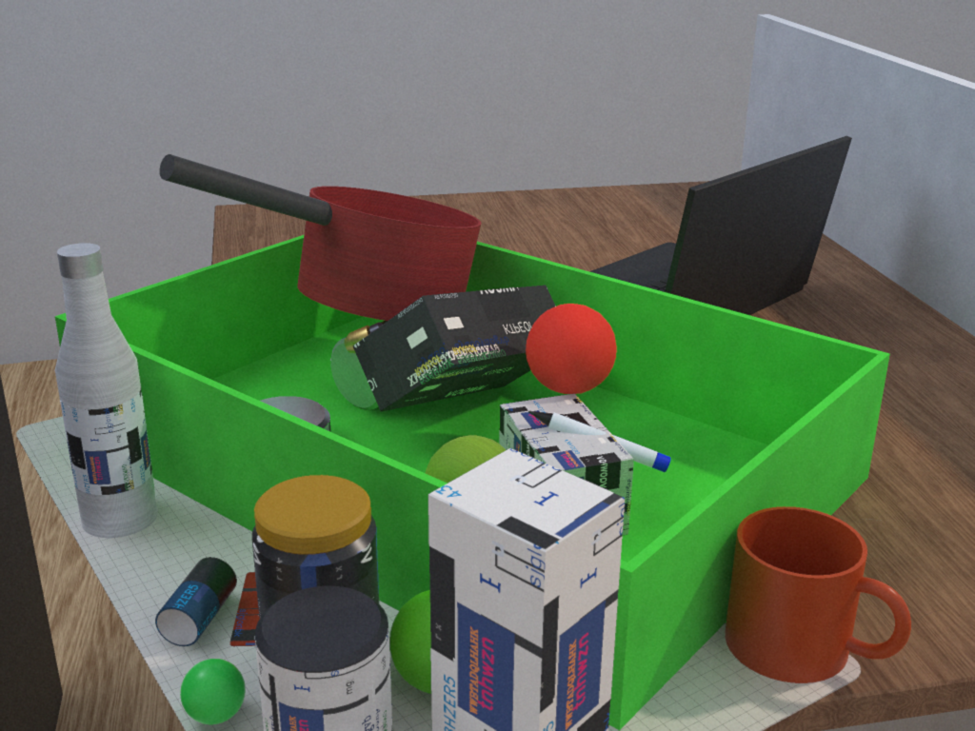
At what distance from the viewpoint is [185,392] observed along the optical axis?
898 mm

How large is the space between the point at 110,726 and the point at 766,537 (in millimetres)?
1534

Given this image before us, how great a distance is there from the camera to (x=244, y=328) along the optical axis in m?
1.16

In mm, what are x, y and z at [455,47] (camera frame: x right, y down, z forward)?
(-93, -927, 3270)

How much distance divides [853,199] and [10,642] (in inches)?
54.47

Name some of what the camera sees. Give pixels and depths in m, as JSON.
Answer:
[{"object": "ball", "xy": [212, 691], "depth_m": 0.686}, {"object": "battery", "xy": [196, 602], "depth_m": 0.771}]

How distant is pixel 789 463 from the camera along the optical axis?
0.82 metres

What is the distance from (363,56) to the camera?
3.21 m

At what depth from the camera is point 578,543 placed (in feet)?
1.84

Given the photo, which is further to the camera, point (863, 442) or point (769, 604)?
point (863, 442)

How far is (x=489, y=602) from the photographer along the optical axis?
0.58 m

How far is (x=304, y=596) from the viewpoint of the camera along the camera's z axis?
64.7cm

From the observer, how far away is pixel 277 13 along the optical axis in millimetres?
3098

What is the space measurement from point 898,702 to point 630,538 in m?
0.23

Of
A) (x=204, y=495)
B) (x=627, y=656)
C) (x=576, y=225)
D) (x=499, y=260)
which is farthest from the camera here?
(x=576, y=225)

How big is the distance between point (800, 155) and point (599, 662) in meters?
0.78

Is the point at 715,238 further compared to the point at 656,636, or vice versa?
the point at 715,238

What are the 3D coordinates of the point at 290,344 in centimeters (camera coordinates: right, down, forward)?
(-21.4, -2.3, 122.2)
